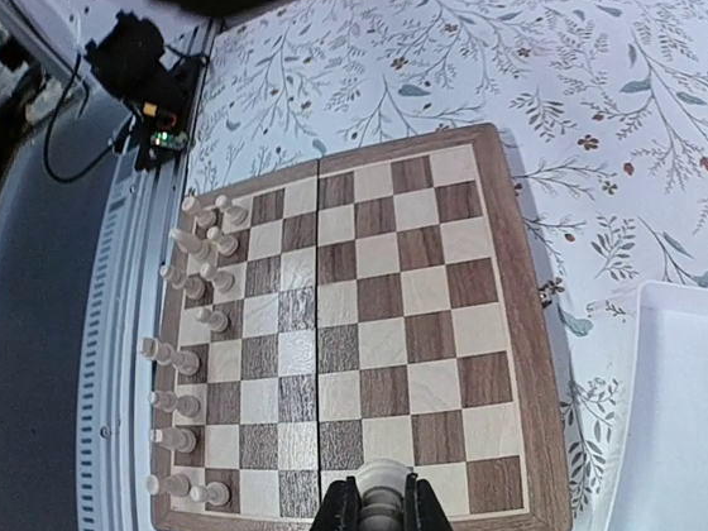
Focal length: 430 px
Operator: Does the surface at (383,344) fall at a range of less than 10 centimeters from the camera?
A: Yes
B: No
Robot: B
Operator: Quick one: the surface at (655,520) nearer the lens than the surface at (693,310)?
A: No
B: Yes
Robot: B
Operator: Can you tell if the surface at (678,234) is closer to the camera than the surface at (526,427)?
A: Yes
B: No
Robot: B
